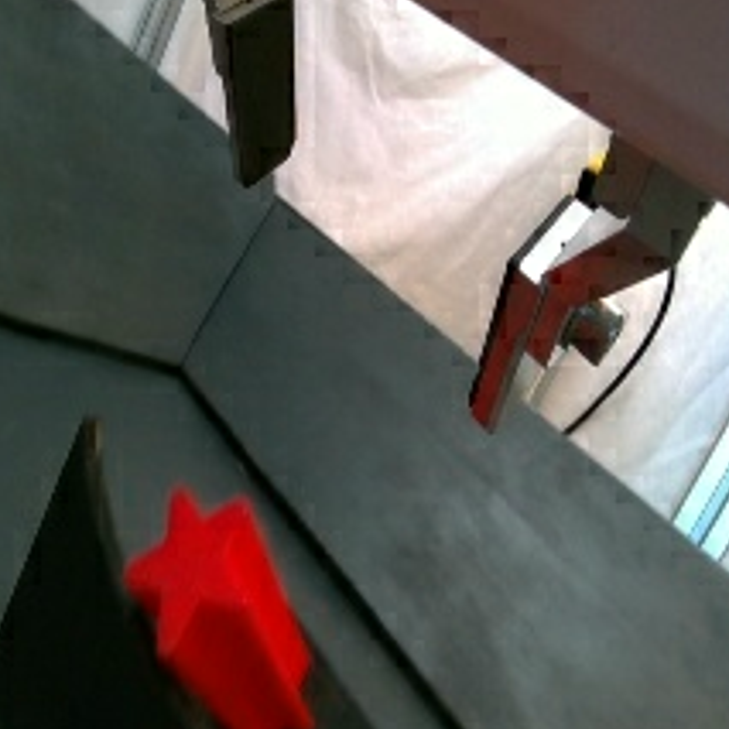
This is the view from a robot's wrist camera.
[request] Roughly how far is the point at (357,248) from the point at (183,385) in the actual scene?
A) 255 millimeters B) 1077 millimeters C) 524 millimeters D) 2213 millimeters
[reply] A
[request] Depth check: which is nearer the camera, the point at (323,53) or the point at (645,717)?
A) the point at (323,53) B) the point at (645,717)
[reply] B
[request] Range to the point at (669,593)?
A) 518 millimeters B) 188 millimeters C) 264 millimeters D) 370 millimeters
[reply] D
